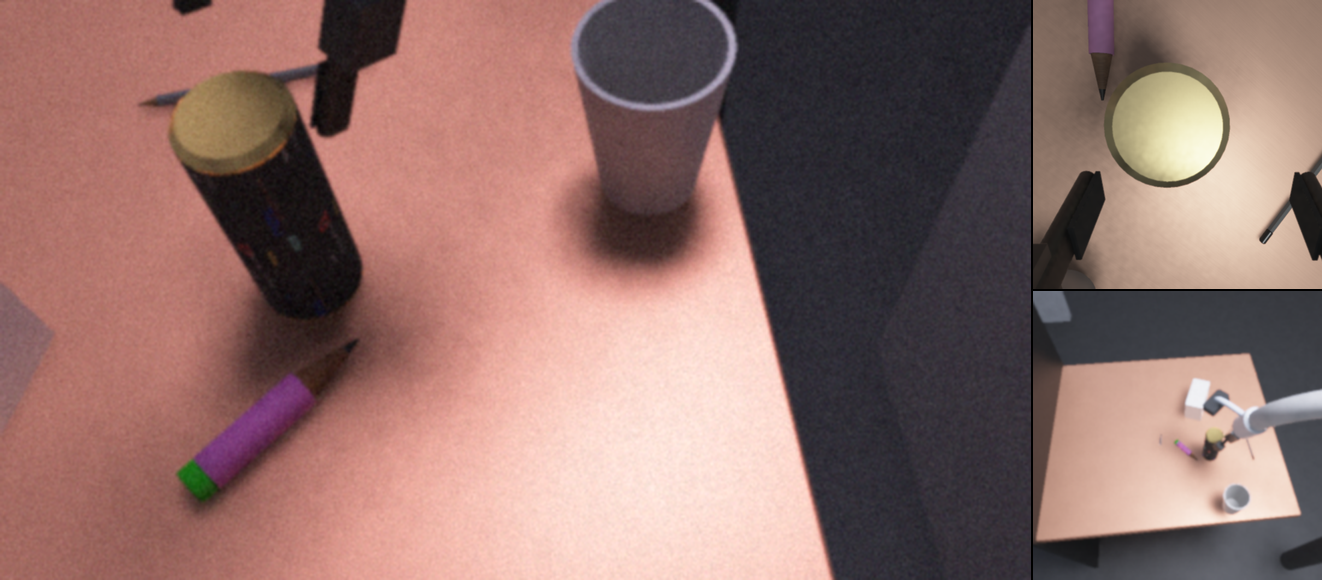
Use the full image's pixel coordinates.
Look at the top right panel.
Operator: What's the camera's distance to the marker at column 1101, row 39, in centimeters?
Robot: 23.2
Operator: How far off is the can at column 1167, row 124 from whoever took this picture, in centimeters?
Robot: 12.8
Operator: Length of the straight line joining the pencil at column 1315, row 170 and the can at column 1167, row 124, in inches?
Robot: 7.5
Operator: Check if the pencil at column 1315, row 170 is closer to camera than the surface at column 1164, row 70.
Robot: no
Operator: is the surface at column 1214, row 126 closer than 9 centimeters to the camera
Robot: no
